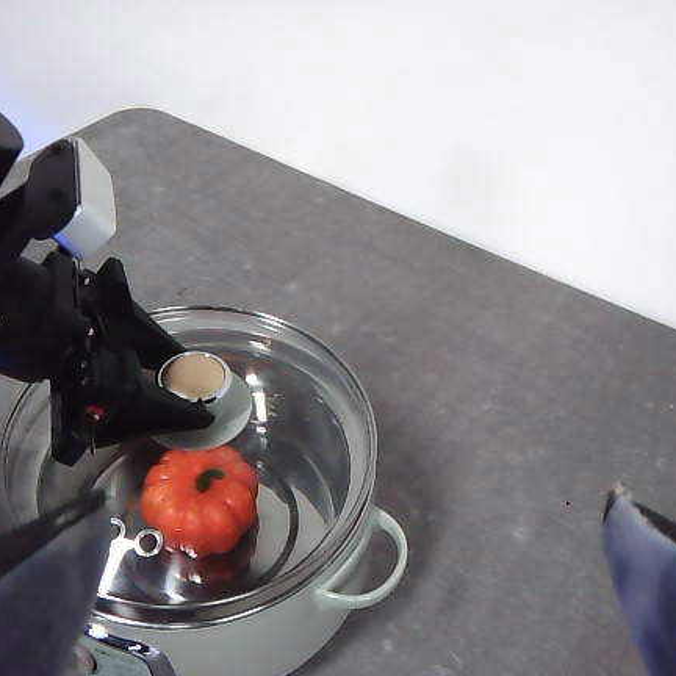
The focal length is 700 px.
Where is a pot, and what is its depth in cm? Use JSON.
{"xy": [238, 643], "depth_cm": 41.4}
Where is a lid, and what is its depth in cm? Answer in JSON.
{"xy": [301, 407], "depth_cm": 54.1}
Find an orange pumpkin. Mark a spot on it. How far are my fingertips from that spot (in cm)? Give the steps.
Where the fingertips would meet: at (359, 509), depth ~ 13.4 cm
Orange pumpkin: at (199, 498), depth ~ 47.2 cm
Ahead = object depth - fingertip depth = 47.2 - 13.4 = 33.8 cm
Right of the fingertips ~ -10.7 cm
Down from the fingertips ~ 5.8 cm
Distance = sqrt(ahead**2 + right**2 + down**2) = sqrt(33.8**2 + (-10.7)**2 + 5.8**2) = 35.9 cm
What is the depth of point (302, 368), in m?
0.528
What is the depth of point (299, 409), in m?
0.542
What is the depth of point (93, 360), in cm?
38.5
